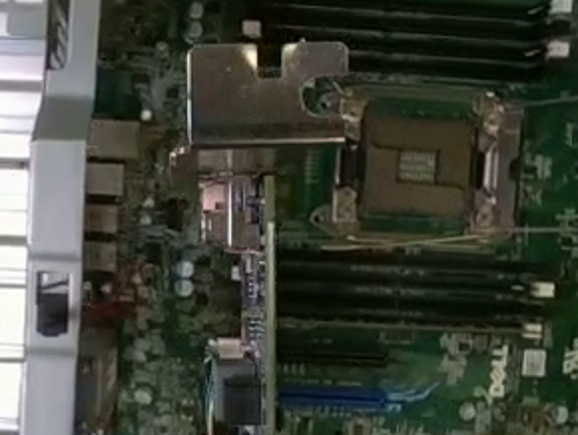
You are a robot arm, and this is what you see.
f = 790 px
Q: How far does the camera sit from the spot at (497, 226)? Answer in cm.
A: ~40.2 centimeters
Q: How far back from the lens is the spot at (335, 374)? Answer in cm.
A: ~39.4 centimeters
Q: how far away is the spot at (361, 202) from the camera in this shot
Answer in cm.
A: ~39.9 centimeters
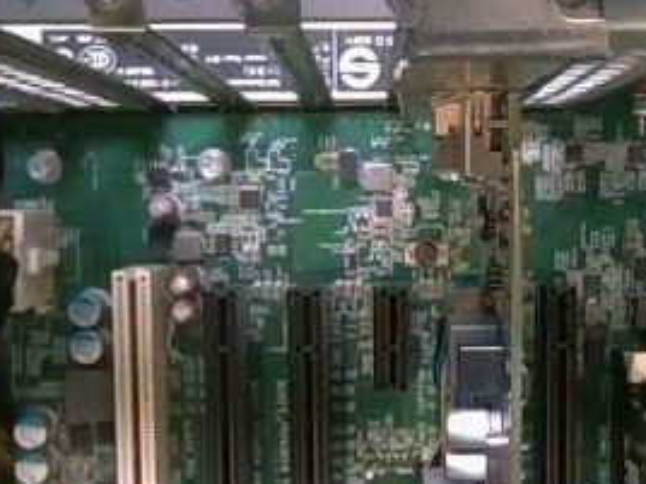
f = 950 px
Q: How far does the camera sit from the spot at (309, 222)? Answer in cm.
A: ~23.7 centimeters
Q: How far back from the lens is the spot at (408, 287)? Answer in cm.
A: ~23.6 centimeters
Q: how far away is the spot at (3, 477) from the camera in this shot
Answer in cm.
A: ~24.5 centimeters
